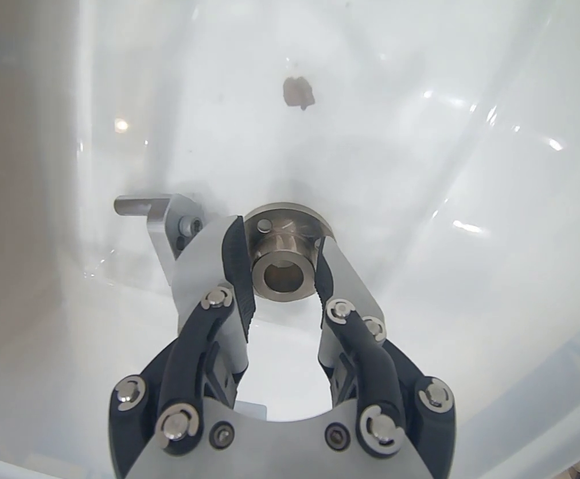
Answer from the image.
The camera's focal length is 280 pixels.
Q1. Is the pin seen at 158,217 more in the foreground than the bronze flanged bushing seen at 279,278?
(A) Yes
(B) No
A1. (A) Yes

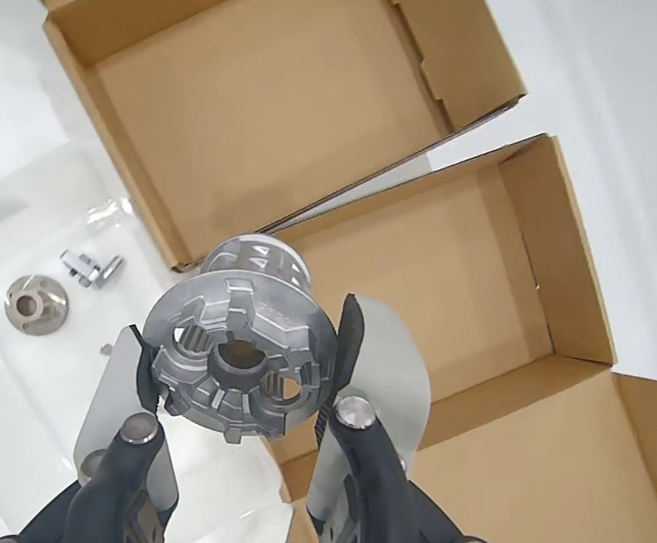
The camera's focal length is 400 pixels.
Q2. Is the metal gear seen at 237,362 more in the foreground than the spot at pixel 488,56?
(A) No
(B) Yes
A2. (B) Yes

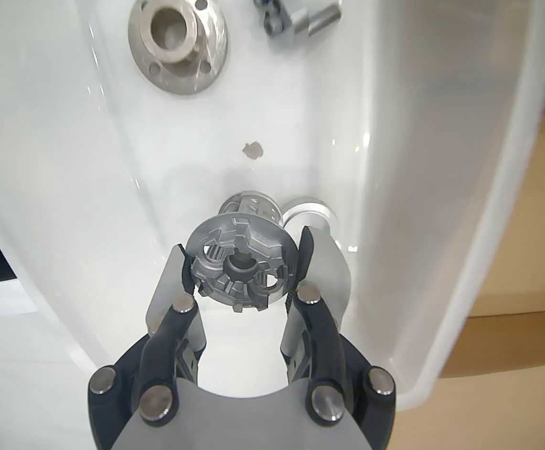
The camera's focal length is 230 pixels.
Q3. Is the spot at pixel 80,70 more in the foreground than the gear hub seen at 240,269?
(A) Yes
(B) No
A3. (B) No

